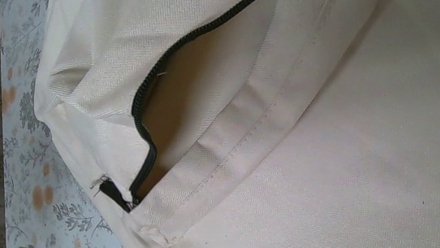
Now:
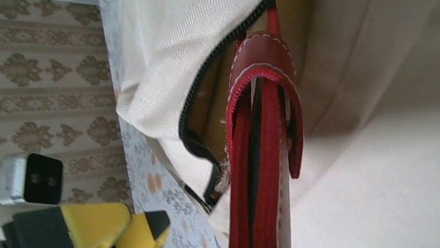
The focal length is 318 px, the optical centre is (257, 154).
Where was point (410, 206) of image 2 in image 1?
[320, 199]
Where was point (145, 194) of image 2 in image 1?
[26, 211]
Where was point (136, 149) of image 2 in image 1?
[23, 158]
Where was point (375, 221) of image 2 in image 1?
[291, 214]
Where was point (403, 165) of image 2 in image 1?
[317, 165]
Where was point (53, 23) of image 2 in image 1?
out of view
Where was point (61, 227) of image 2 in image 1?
out of view
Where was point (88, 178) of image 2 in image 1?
out of view
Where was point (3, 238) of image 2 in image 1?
out of view
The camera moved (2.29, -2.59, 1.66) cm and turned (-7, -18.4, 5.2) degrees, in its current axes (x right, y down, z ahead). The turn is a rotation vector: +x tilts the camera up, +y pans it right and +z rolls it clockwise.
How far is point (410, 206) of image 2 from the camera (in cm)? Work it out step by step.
Same point in image 1: (320, 199)
Lens distortion: small
Corrected for the turn = (320, 199) rotated by (7, 18.4, -5.2) degrees = (439, 151)
Shift in y = 151 - 206 = -55 px
Pixels from centre = 151 - 154 = -3 px
Depth = (focal length * move down - pixels from centre * move ahead) / shift = (318 * (-2.59) - (-3) * 1.66) / (-55) = (-823.62 - (-4.98)) / (-55) = -818.64 / (-55) = 14.9 cm
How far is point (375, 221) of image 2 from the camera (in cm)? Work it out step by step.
Same point in image 1: (291, 214)
Lens distortion: small
Corrected for the turn = (291, 214) rotated by (7, 18.4, -5.2) degrees = (405, 169)
Shift in y = 169 - 221 = -52 px
Pixels from centre = 169 - 154 = 15 px
Depth = (focal length * move down - pixels from centre * move ahead) / shift = (318 * (-2.59) - 15 * 1.66) / (-52) = (-823.62 - 24.9) / (-52) = -848.52 / (-52) = 16.3 cm
